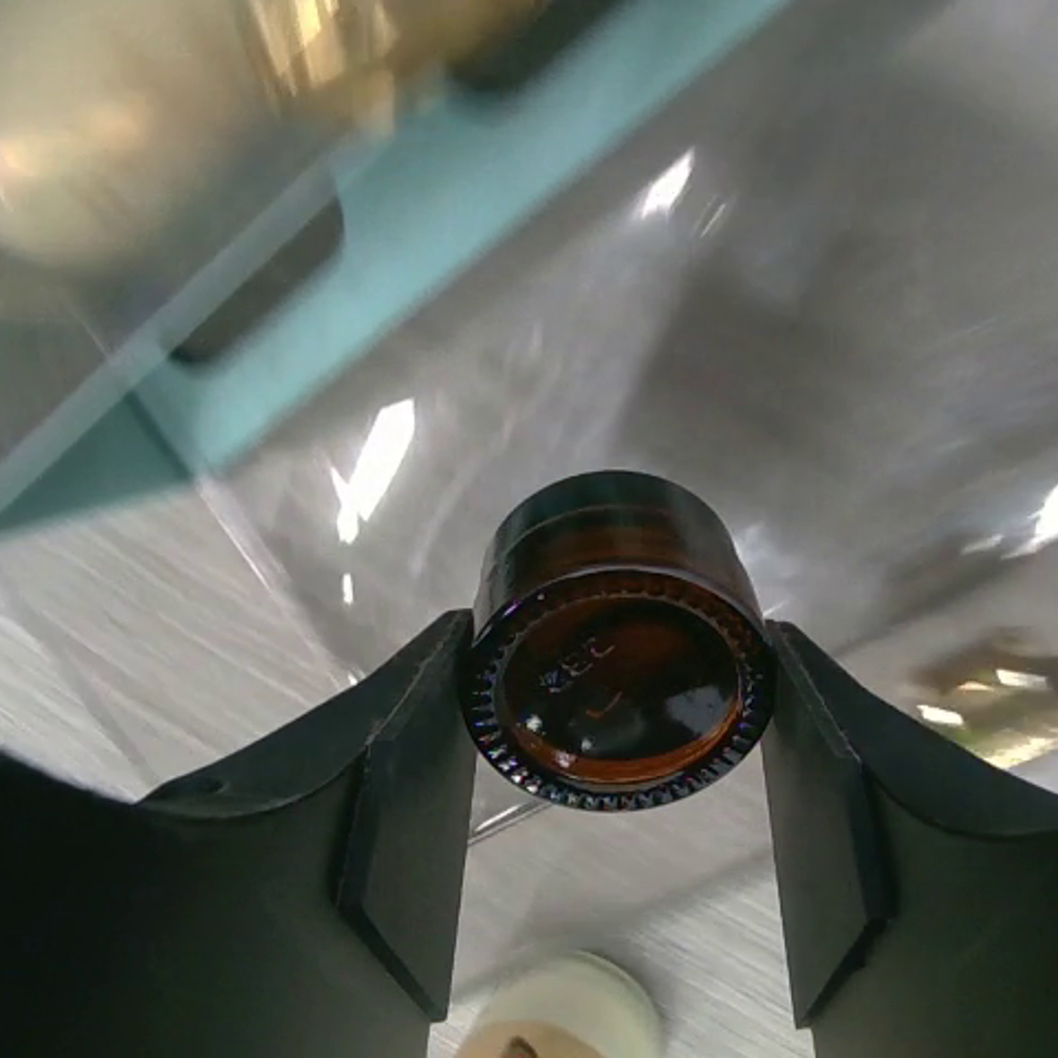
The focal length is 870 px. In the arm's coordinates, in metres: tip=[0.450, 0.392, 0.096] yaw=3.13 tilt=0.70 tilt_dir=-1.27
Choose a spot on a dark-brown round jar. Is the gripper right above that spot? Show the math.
Dark-brown round jar: pixel (613, 710)
Going straight down, the gripper lands at: (626, 632)
Offset right in the picture: about 0.004 m
Offset up in the picture: about -0.004 m
Picture right, in the arm's axes = (cos(yaw), sin(yaw)) = (cos(3.13), sin(3.13)) = (-1.000, 0.012)
Picture up, in the arm's axes = (-sin(yaw), cos(yaw)) = (-0.012, -1.000)
Move = offset right * picture right + offset up * picture up = 0.004 * (-1.000, 0.012) + (-0.004) * (-0.012, -1.000) = (-0.004, 0.004) m
Goal = tip + move = (0.450, 0.392) + (-0.004, 0.004) = (0.446, 0.396) m
Length of the move = sqrt((-0.004)^2 + 0.004^2) = 0.006 m
Lined up (within 0.02 m)? 0.006 < 0.02, so yes
